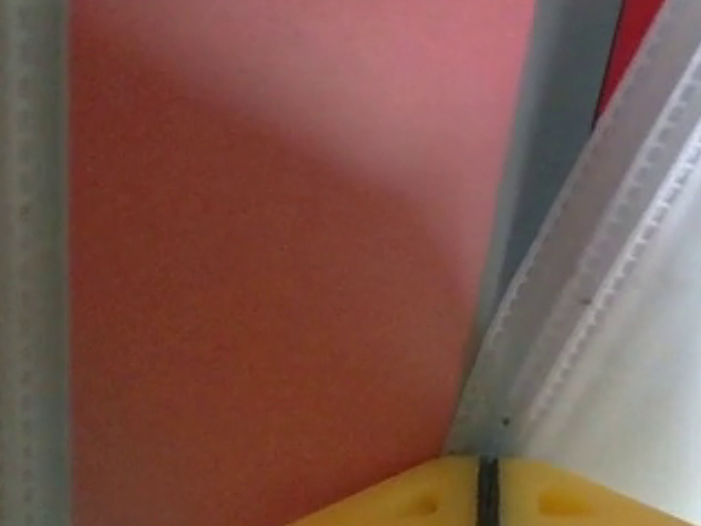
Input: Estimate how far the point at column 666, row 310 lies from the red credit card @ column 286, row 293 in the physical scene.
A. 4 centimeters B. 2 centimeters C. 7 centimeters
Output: A
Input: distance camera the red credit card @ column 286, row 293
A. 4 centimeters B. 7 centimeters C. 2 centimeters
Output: B
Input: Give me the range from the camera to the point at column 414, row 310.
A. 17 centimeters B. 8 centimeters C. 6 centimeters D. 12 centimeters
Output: B
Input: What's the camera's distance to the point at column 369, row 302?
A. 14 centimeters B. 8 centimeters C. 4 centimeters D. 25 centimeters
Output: B
